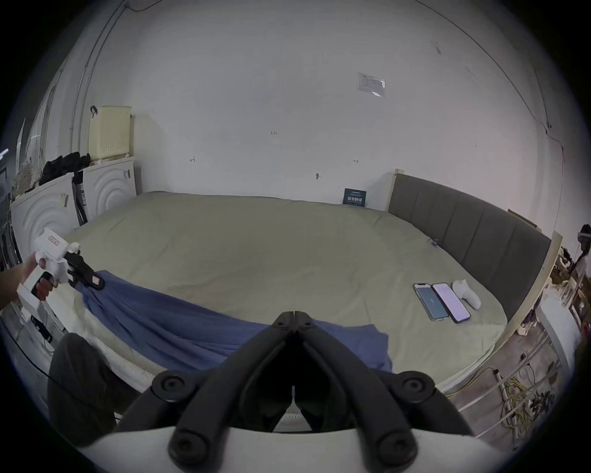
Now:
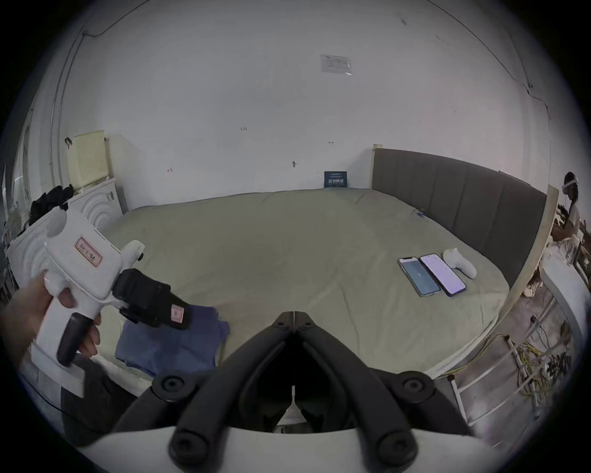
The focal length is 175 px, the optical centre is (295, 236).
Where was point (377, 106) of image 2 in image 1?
[404, 132]
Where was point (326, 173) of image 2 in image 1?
[346, 190]
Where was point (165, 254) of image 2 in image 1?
[183, 244]
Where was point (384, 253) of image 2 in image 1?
[401, 276]
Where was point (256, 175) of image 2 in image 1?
[279, 180]
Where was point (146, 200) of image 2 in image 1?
[162, 185]
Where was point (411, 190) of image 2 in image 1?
[428, 219]
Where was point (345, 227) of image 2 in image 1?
[365, 246]
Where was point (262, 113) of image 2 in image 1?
[294, 121]
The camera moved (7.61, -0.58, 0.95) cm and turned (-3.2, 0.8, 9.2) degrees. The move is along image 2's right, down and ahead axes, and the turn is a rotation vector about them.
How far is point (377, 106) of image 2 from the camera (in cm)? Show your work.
Same point in image 1: (404, 132)
Lens distortion: too large to triangulate
Depth ≈ 99.5 cm
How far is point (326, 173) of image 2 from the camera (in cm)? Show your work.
Same point in image 1: (346, 190)
Lens distortion: small
Without the rotation = (346, 190) rotated by (3.2, -0.8, -9.2) degrees = (335, 172)
Parallax in x = 335 - 326 = 9 px, too small to triangulate
Depth ≈ 123.3 cm
